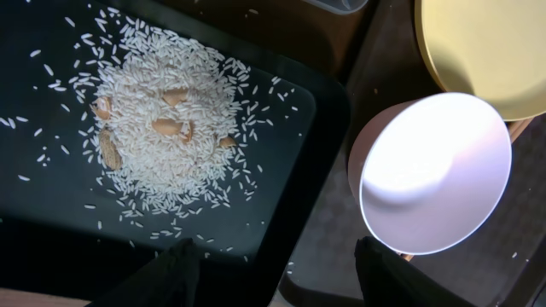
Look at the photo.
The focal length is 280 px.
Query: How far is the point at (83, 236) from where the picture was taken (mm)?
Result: 202 millimeters.
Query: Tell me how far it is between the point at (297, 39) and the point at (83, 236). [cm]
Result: 21.1 centimeters.
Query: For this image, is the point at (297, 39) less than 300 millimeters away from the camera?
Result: Yes.
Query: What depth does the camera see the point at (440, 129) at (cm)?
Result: 22.0 centimeters.
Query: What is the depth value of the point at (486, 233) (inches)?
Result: 10.9 inches.
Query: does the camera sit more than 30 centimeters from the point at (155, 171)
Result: No.
